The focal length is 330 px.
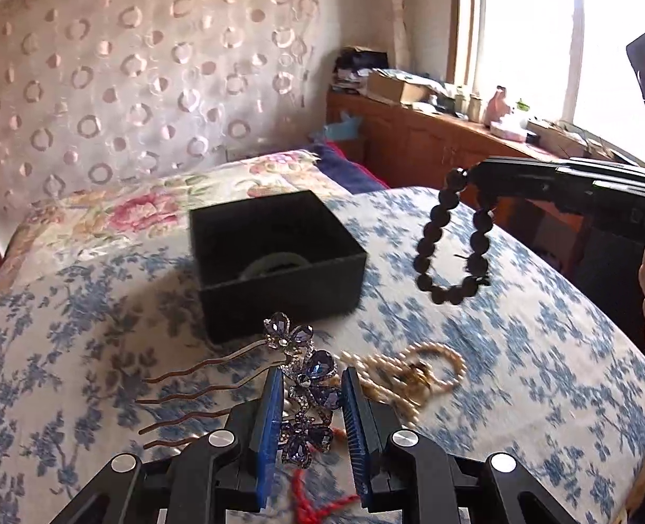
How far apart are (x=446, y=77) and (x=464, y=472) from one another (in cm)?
218.5

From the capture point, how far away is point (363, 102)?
1869mm

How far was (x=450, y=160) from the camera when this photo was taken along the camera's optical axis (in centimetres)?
144.8

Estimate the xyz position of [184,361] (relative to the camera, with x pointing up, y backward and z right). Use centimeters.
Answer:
(-7.3, -22.1, -10.4)

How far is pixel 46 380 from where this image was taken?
185mm

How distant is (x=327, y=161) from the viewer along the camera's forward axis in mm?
1402

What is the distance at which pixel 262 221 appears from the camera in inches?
12.90

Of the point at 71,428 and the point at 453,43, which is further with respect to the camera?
the point at 453,43

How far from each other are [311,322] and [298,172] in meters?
1.132

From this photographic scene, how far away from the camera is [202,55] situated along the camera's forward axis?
5.235ft

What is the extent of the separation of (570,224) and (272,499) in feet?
4.314

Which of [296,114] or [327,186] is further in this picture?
[296,114]

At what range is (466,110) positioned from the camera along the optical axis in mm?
1575

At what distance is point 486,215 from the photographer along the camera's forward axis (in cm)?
15.6

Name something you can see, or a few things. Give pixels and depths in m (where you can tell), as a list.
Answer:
- black box [283,298]: 0.235 m
- purple flower hair comb [298,391]: 0.114 m
- blue floral bedspread [525,338]: 0.253 m
- bracelet [454,237]

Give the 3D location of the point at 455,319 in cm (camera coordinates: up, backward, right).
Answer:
(-4.9, -27.0, 11.9)

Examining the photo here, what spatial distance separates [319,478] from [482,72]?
2220 mm

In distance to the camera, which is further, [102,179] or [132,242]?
[102,179]
